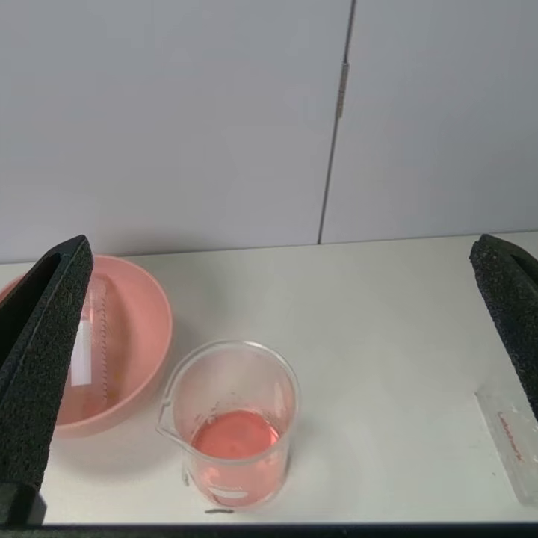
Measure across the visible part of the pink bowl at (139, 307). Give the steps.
Actual size ≈ 12.9 cm
Edges: (102, 430), (140, 267)
Apparent size = √((140 - 102)² + (430 - 267)²) = 167 px
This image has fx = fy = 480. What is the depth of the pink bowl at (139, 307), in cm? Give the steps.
Distance = focal length × actual size / apparent size = 480 × 12.9 / 167 = 37.1 cm
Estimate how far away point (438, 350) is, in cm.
42.5
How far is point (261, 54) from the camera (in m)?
0.346
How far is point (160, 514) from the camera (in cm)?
34.5
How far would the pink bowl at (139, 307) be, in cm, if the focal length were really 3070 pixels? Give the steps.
Distance = focal length × actual size / apparent size = 3070 × 12.9 / 167 = 237.1 cm
